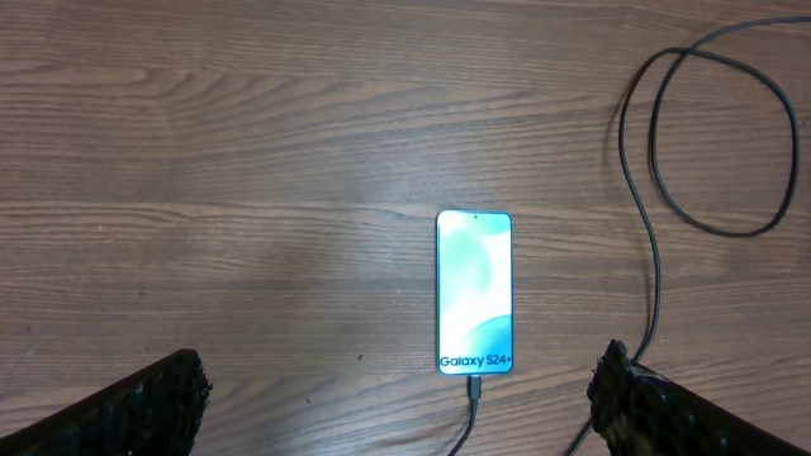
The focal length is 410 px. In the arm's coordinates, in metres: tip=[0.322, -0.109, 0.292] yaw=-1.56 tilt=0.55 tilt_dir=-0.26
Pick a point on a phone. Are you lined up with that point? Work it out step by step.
Phone: pixel (474, 232)
Going straight down, the gripper lands at: (354, 285)
Gap right in the picture ≈ 0.115 m
Gap up in the picture ≈ 0.052 m
Picture right, in the arm's axes = (cos(yaw), sin(yaw)) = (cos(-1.56), sin(-1.56)) = (0.011, -1.000)
Picture up, in the arm's axes = (-sin(yaw), cos(yaw)) = (1.000, 0.011)
Move = gap right · picture right + gap up · picture up = 0.115 · (0.011, -1.000) + 0.052 · (1.000, 0.011) = (0.053, -0.114) m
New position = tip + move = (0.322, -0.109) + (0.053, -0.114) = (0.375, -0.223) m
Length of the move = √(0.053² + (-0.114)²) = 0.126 m
Lined up (within 0.02 m)? 0.126 ≥ 0.02, so no
